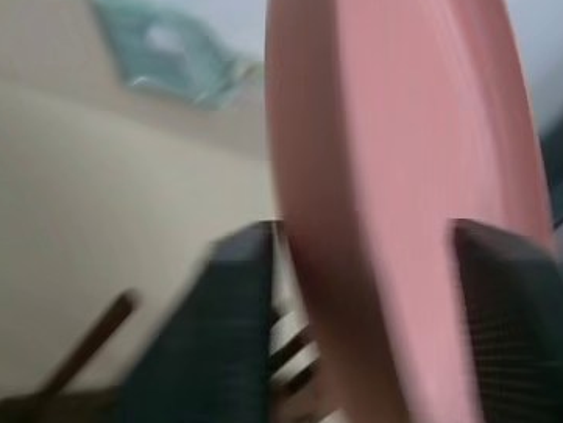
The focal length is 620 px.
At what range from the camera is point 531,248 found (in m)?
0.086

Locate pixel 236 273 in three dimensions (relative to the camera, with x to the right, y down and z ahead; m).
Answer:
(-0.006, 0.008, 0.083)

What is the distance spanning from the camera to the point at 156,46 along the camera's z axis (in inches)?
22.08

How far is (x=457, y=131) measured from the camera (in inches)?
9.25

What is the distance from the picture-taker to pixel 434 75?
0.225m

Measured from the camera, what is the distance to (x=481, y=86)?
251 millimetres

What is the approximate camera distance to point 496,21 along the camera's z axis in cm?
24.7

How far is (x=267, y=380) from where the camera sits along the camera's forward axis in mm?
80

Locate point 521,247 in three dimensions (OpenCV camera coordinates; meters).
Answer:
(0.035, 0.005, 0.087)

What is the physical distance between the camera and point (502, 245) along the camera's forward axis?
88 millimetres

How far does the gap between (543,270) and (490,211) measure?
16.9cm

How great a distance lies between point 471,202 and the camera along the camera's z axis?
232 mm

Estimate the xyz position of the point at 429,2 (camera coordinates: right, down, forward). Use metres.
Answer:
(0.056, -0.079, 0.226)
